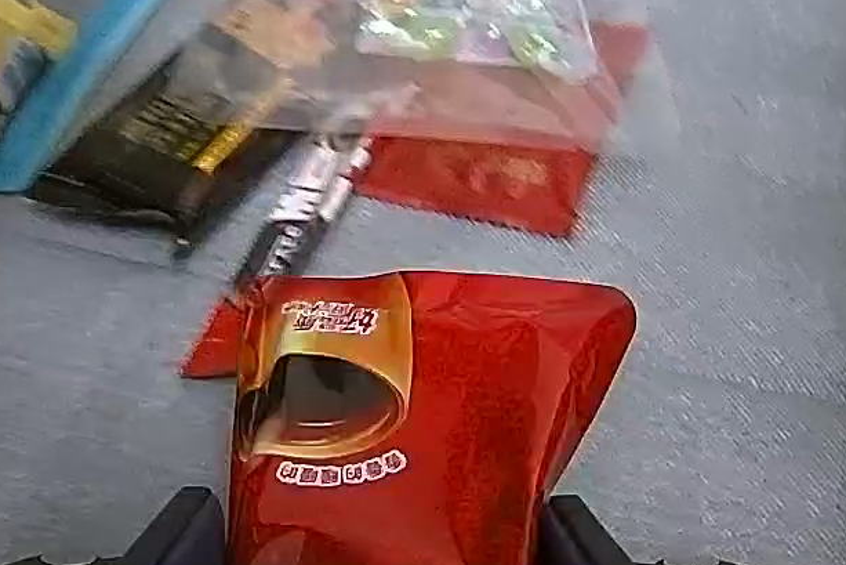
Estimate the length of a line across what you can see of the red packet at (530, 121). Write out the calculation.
Physical span: about 5.0 cm
Endpoints: (416, 75), (600, 149)
Span in pixels = sqrt((600 - 416)^2 + (149 - 75)^2) = 198 px
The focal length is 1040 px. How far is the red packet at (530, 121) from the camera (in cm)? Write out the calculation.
Distance from the camera = focal length * physical span / span in pixels = 1040 * 5.0 / 198 = 26.3 cm
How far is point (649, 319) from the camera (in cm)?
21.9
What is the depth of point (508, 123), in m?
0.248
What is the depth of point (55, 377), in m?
0.228
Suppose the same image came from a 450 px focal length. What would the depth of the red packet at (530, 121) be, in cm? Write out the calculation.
Distance from the camera = focal length * physical span / span in pixels = 450 * 5.0 / 198 = 11.4 cm
